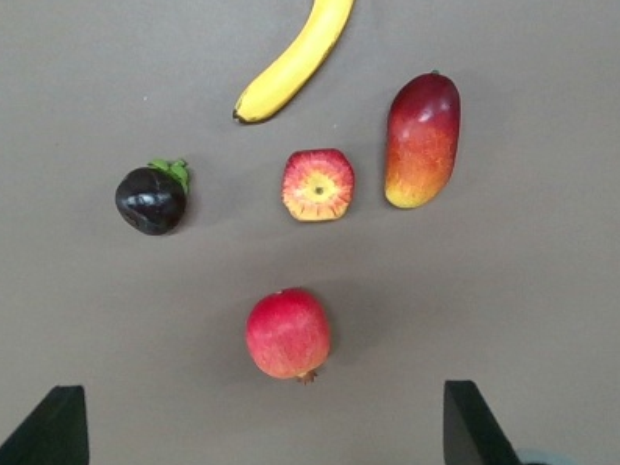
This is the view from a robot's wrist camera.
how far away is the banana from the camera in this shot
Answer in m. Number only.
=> 0.528
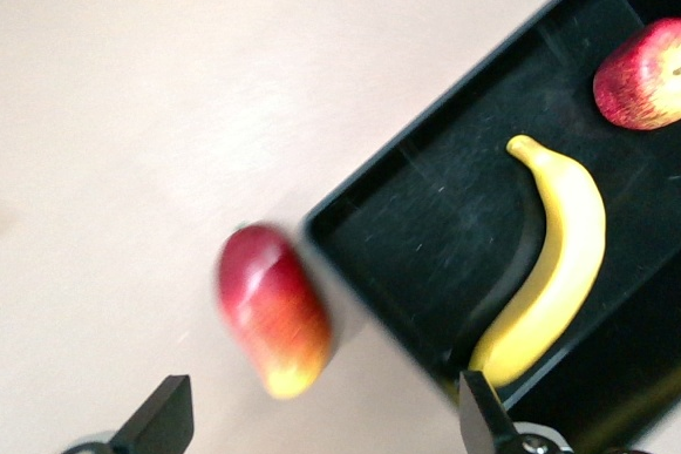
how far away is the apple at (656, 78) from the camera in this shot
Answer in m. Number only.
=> 0.301
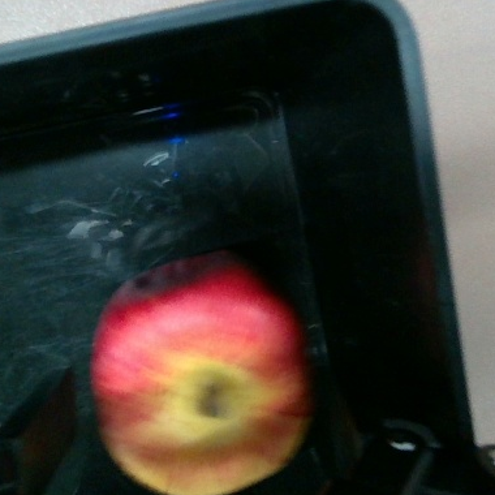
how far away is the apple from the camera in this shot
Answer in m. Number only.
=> 0.128
